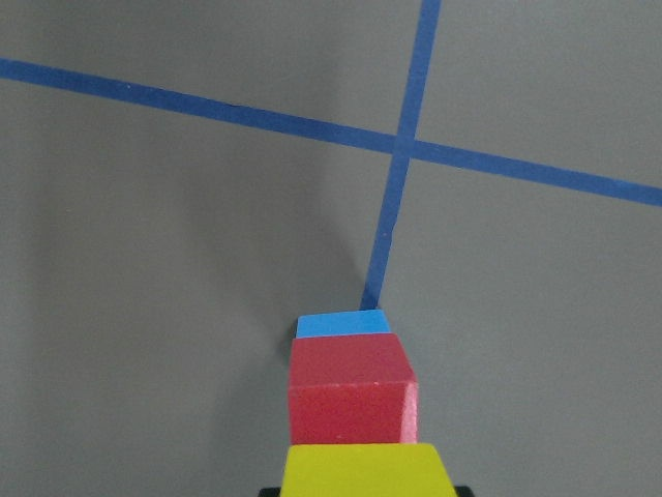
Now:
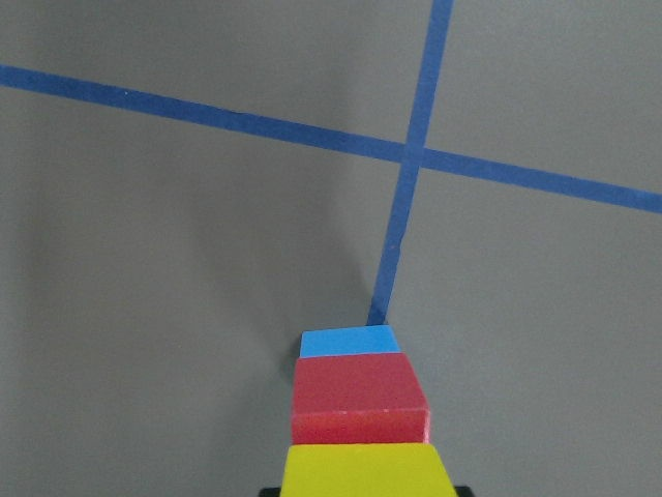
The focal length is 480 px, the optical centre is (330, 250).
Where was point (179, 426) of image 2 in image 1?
[180, 407]
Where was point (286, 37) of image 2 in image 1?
[281, 33]
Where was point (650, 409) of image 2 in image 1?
[631, 390]
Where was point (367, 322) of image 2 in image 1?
[360, 307]
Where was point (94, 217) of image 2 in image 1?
[98, 206]
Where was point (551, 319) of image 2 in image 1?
[536, 304]
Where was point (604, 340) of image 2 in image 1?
[587, 324]
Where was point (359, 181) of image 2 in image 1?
[352, 172]
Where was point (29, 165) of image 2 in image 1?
[35, 156]
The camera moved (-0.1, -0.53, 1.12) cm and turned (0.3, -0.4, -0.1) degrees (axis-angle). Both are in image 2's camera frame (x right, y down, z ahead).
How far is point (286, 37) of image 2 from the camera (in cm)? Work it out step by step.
Match in image 1: (281, 33)
Lens distortion: small
Without the rotation = (281, 33) rotated by (-0.3, 0.4, 0.1) degrees = (285, 36)
Disparity in x = 285 - 286 = -1 px, too small to triangulate
Depth: about 23.5 cm
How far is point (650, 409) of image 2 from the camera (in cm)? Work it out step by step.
Match in image 1: (631, 390)
Lens distortion: small
Without the rotation = (631, 390) rotated by (-0.3, 0.4, 0.1) degrees = (636, 394)
Disparity in y = 394 - 409 = -15 px
Pixels from centre = 394 - 250 = 144 px
Depth = (focal length * move down - pixels from centre * move ahead) / disparity = (480 * (-0.53) - 144 * 1.12) / (-15) = (-254.4 - 161.28) / (-15) = -415.68 / (-15) = 27.7 cm
